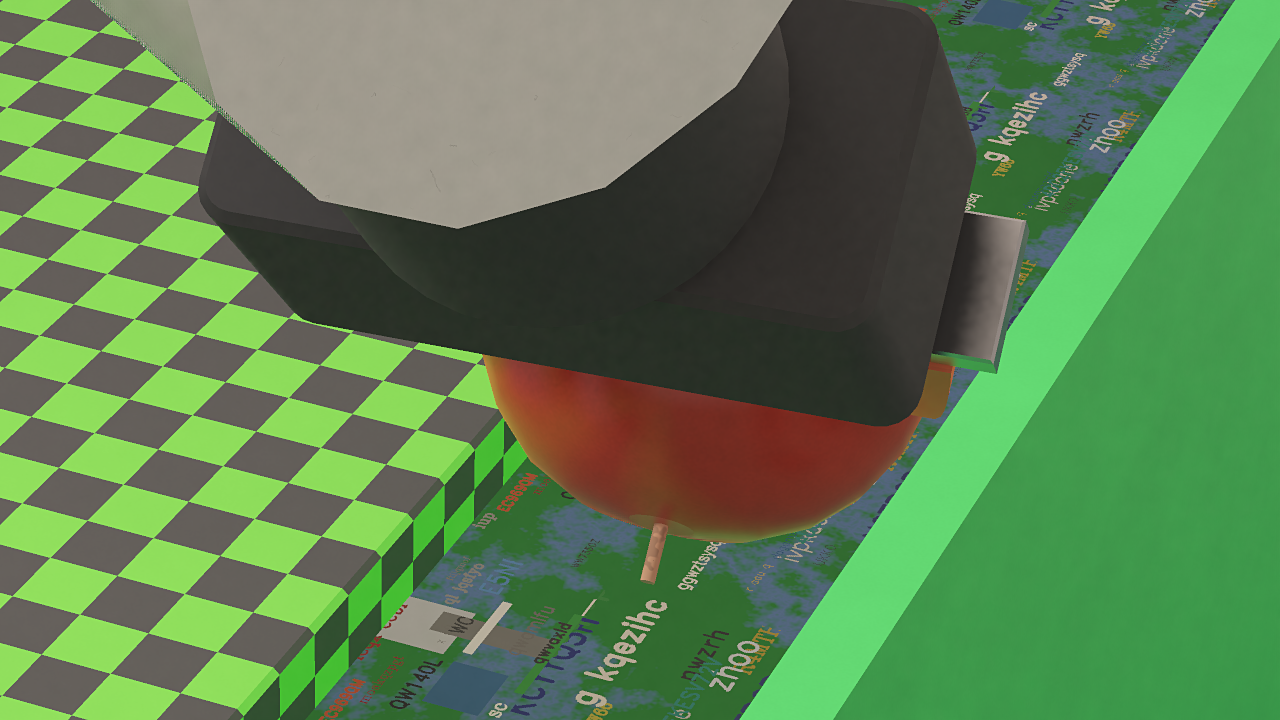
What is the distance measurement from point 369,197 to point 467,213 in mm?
14

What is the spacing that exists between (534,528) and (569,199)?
1.970 metres

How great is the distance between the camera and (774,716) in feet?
3.242

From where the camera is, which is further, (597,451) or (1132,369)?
(1132,369)

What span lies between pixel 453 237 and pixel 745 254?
0.055 metres

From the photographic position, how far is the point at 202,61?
1.455 ft

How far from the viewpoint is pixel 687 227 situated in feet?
1.912

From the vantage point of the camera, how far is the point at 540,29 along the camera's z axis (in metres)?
0.466

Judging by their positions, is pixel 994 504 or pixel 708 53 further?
pixel 994 504

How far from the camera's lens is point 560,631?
7.959 feet

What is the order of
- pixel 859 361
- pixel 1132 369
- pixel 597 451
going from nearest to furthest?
pixel 859 361, pixel 597 451, pixel 1132 369

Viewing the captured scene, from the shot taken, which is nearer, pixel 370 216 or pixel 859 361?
pixel 370 216

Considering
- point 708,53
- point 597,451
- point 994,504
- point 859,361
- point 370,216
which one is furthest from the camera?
point 994,504

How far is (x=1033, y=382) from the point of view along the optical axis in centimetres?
112.4

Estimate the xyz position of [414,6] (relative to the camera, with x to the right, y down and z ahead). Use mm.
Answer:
(-24, -38, 455)

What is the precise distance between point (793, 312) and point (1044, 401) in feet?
1.739

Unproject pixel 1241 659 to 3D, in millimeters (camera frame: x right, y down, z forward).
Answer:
(215, 107, 1501)

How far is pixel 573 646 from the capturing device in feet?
7.918

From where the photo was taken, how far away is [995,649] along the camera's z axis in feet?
3.710

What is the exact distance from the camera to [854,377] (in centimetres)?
61.7

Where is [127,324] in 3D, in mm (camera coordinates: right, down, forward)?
(-166, -12, 1359)

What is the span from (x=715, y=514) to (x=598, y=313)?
11.6cm

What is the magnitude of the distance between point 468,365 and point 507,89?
0.879 meters
